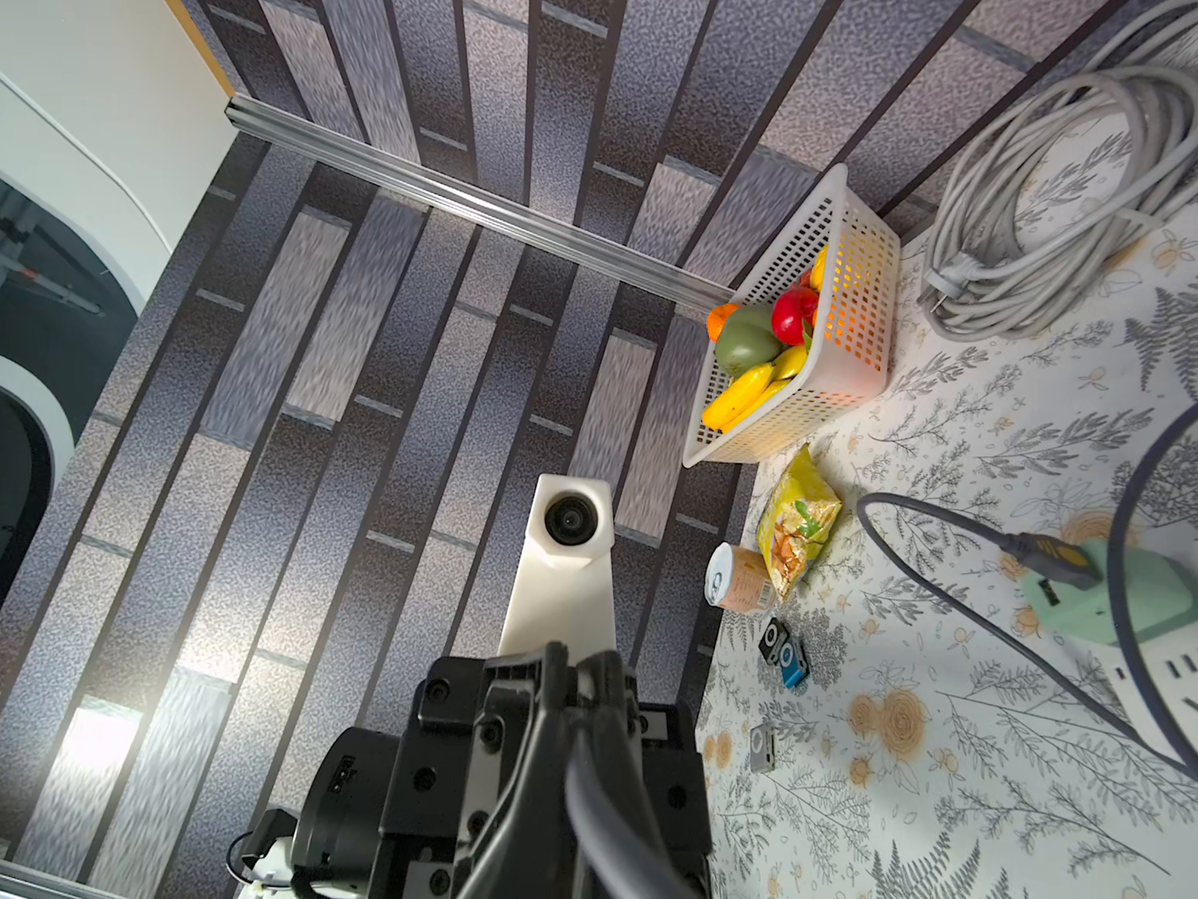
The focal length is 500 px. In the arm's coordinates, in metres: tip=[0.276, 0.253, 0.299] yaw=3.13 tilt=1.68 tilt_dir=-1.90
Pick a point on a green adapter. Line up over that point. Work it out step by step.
Green adapter: at (1171, 603)
Where the gripper would land: right of the picture
Offset right in the picture: about 0.066 m, after correcting for the viewing angle (in raw pixels, the point is left of the landing spot)
Offset up in the picture: about 0.121 m
Picture right, in the arm's axes = (cos(yaw), sin(yaw)) = (cos(3.13), sin(3.13)) = (-1.000, 0.012)
Picture up, in the arm's axes = (-sin(yaw), cos(yaw)) = (-0.012, -1.000)
Move = offset right * picture right + offset up * picture up = 0.066 * (-1.000, 0.012) + 0.121 * (-0.012, -1.000) = (-0.067, -0.120) m
Goal = tip + move = (0.276, 0.253) + (-0.067, -0.120) = (0.209, 0.133) m
Length of the move = sqrt((-0.067)^2 + (-0.120)^2) = 0.137 m
Lined up before moving (within 0.02 m)? 0.137 >= 0.02, so no
